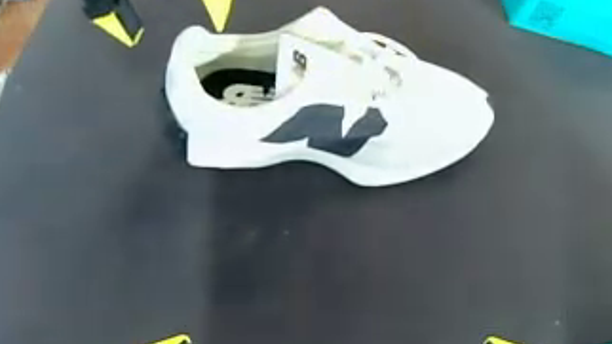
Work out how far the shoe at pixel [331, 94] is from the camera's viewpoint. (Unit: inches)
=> Approximately 11 inches.
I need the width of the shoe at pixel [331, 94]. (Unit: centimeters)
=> Approximately 12 centimeters.
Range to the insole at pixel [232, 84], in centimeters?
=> Approximately 33 centimeters.
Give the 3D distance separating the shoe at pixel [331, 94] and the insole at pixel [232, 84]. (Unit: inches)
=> Approximately 4 inches.
